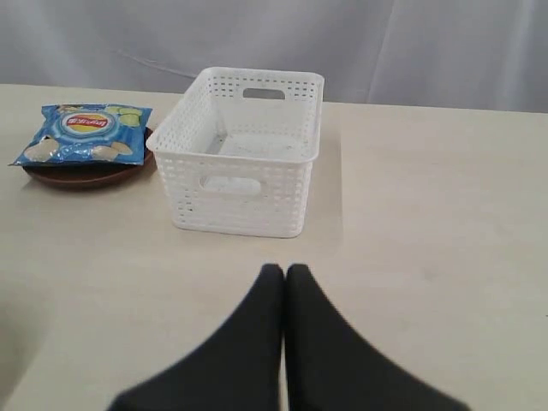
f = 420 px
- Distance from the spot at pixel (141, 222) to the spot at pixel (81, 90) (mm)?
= 375
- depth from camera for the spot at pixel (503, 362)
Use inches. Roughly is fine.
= 12
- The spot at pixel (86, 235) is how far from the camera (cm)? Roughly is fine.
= 40
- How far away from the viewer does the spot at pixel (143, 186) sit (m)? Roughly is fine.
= 0.46
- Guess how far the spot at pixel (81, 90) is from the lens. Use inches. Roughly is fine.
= 27
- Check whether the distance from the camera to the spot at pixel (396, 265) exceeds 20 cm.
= yes
